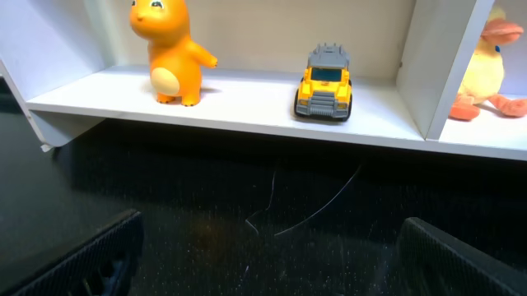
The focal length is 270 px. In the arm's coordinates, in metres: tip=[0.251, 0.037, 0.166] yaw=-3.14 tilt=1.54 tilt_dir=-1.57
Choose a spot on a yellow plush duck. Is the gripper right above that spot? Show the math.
Yellow plush duck: pixel (480, 86)
Where the gripper would land: below the picture
Offset right in the picture ≈ 0.237 m
Offset up in the picture ≈ 0.245 m
Picture right, in the arm's axes = (cos(yaw), sin(yaw)) = (cos(-3.14), sin(-3.14)) = (-1.000, -0.002)
Picture up, in the arm's axes = (-sin(yaw), cos(yaw)) = (0.002, -1.000)
Move = offset right × picture right + offset up × picture up = 0.237 × (-1.000, -0.002) + 0.245 × (0.002, -1.000) = (-0.237, -0.245) m
Target = tip + move = (0.251, 0.037) + (-0.237, -0.245) = (0.014, -0.208) m
Distance to move = √((-0.237)² + (-0.245)²) = 0.341 m
Lined up (within 0.02 m)? 0.341 ≥ 0.02, so no
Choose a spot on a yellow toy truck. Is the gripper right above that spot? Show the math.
Yellow toy truck: pixel (324, 97)
Where the gripper would land: below the picture
Offset right in the picture ≈ 0.057 m
Offset up in the picture ≈ 0.208 m
Picture right, in the arm's axes = (cos(yaw), sin(yaw)) = (cos(-3.14), sin(-3.14)) = (-1.000, -0.002)
Picture up, in the arm's axes = (-sin(yaw), cos(yaw)) = (0.002, -1.000)
Move = offset right × picture right + offset up × picture up = 0.057 × (-1.000, -0.002) + 0.208 × (0.002, -1.000) = (-0.057, -0.208) m
Target = tip + move = (0.251, 0.037) + (-0.057, -0.208) = (0.194, -0.171) m
Distance to move = √((-0.057)² + (-0.208)²) = 0.216 m
Lined up (within 0.02 m)? 0.216 ≥ 0.02, so no
